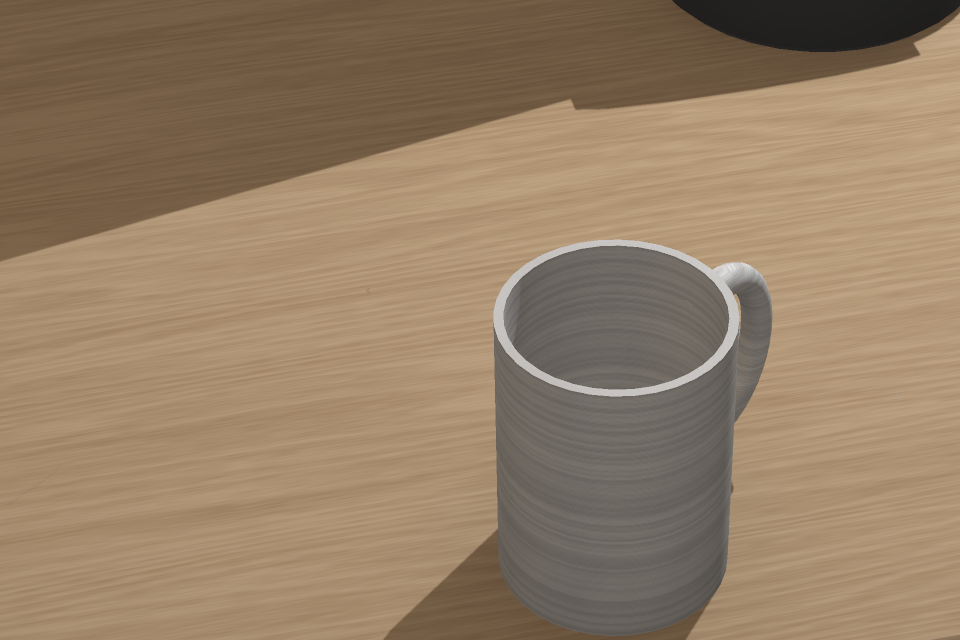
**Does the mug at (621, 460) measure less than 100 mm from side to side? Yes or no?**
Yes

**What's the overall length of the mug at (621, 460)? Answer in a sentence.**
That's around 121 mm.

